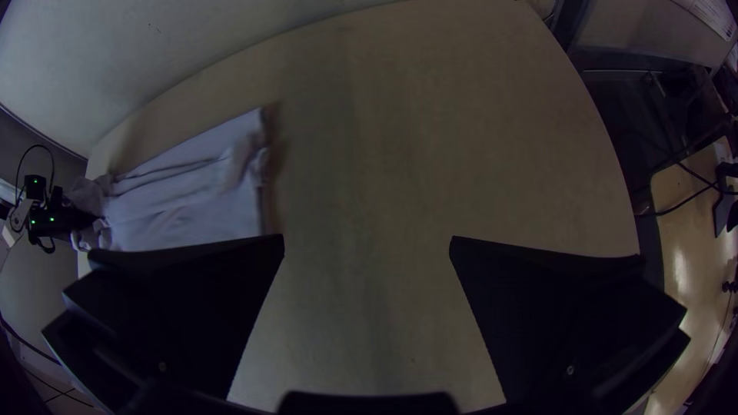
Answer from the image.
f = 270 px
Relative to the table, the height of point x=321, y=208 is 0 inches.
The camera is 10 inches above the table.
